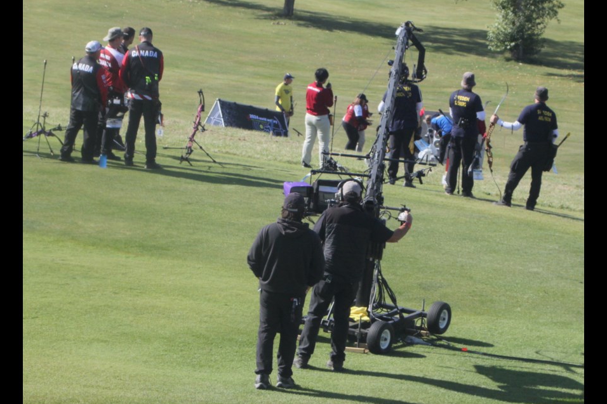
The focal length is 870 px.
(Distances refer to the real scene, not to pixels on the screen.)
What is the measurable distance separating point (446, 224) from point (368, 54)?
138 feet

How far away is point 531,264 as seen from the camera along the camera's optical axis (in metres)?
13.9

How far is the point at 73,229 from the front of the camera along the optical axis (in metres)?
13.4

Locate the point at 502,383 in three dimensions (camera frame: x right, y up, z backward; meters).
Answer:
(2.06, -1.88, -8.98)

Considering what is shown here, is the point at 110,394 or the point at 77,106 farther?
the point at 77,106

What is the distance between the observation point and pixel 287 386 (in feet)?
26.7

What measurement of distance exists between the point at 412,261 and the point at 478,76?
41761mm

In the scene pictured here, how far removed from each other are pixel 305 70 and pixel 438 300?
4006 cm

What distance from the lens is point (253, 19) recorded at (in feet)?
209

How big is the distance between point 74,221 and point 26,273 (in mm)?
2687

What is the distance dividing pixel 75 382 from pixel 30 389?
0.45 m

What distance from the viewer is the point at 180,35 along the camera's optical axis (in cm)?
5629

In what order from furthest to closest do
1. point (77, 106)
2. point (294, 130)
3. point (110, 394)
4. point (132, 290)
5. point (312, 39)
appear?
point (312, 39), point (294, 130), point (77, 106), point (132, 290), point (110, 394)

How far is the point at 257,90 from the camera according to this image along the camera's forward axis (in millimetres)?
42752

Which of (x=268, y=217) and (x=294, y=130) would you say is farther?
(x=294, y=130)

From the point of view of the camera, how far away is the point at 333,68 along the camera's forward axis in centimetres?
5188

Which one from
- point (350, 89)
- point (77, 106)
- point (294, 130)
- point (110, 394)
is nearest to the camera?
point (110, 394)

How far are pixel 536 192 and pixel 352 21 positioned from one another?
2056 inches

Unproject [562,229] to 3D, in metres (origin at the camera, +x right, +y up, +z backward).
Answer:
(4.97, -0.54, -16.64)

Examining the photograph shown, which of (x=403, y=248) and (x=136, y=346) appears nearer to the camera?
(x=136, y=346)

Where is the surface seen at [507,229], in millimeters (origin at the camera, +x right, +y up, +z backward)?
(3777, -505, -16031)

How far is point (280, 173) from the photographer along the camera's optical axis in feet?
64.3

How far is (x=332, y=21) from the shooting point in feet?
220
